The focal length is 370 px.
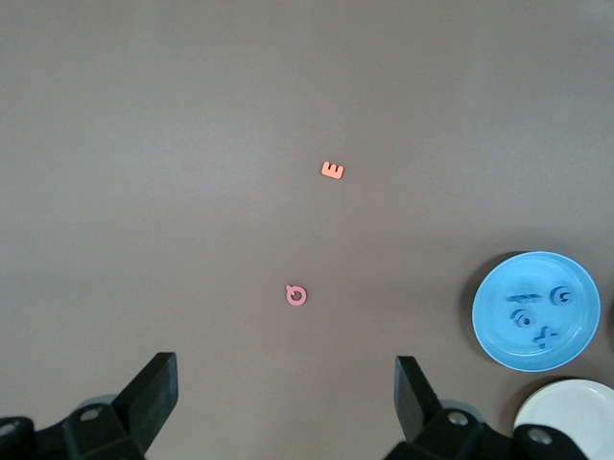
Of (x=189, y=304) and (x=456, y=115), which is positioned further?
(x=189, y=304)

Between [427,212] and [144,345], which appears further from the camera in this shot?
[144,345]

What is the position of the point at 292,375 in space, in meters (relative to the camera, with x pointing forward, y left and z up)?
(0.639, 0.031, -0.243)

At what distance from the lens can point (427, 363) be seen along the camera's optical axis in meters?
0.625

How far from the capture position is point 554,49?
561 millimetres

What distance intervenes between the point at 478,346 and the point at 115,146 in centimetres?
68.8

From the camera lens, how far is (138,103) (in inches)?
23.58

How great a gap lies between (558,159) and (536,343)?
0.985ft

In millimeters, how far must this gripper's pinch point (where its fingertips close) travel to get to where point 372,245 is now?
459

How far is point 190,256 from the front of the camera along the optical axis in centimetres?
62.3

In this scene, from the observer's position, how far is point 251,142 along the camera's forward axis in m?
0.598

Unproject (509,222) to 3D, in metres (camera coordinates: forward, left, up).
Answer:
(0.593, -0.320, 0.018)

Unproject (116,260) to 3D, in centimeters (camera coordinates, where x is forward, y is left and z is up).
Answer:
(63.0, 33.0, -4.4)

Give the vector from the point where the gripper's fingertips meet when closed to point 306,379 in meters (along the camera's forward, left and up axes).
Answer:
(0.474, -0.004, -0.187)

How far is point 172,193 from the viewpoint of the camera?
613 millimetres

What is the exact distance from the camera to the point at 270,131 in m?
0.595

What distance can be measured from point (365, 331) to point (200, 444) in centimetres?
36.3

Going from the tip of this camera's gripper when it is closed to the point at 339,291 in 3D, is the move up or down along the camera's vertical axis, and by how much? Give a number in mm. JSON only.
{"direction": "down", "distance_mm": 34}

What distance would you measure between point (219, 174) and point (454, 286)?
425mm

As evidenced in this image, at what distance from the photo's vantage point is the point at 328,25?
1.878 feet

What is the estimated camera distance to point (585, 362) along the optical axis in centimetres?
61.3

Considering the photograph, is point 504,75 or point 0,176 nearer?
point 504,75

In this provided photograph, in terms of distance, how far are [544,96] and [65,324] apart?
34.58 inches

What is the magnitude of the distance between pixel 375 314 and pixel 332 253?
0.414 feet

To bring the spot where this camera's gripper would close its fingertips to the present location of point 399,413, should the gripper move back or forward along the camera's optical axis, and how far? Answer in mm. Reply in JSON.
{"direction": "back", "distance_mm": 22}
